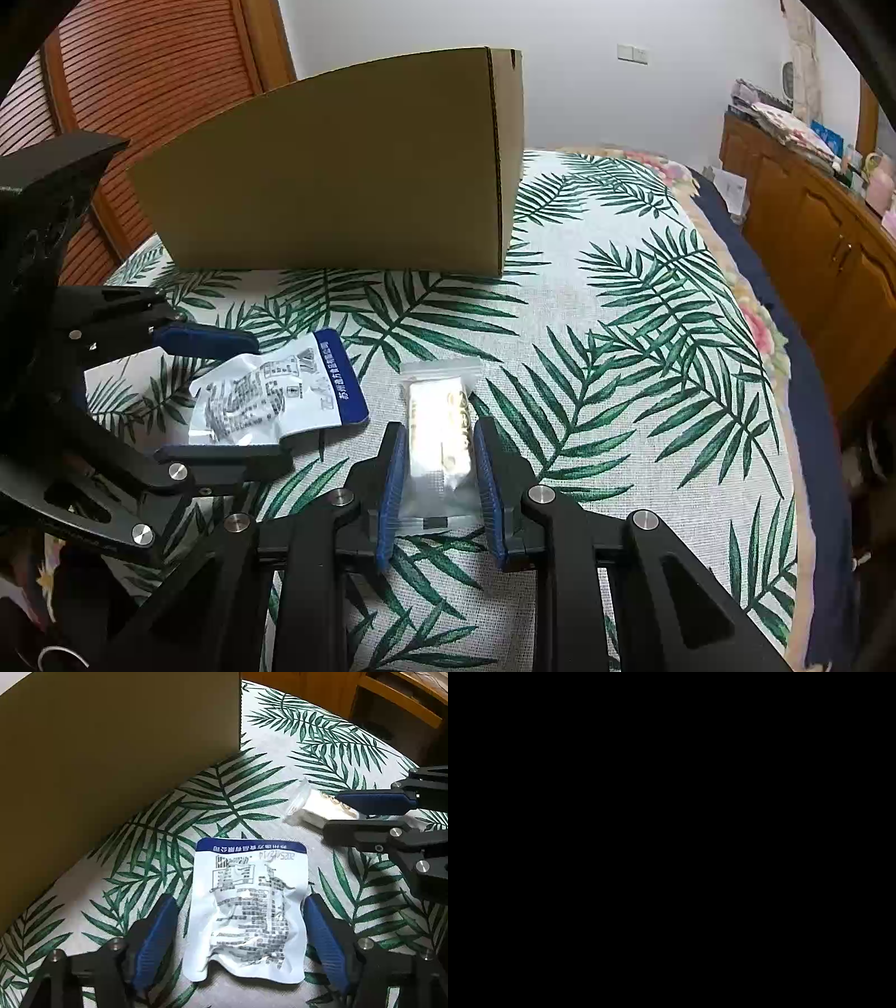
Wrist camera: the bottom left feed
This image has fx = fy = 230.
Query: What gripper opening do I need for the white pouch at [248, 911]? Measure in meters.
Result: 0.057 m
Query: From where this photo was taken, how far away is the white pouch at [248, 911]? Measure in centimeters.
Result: 10.5 cm
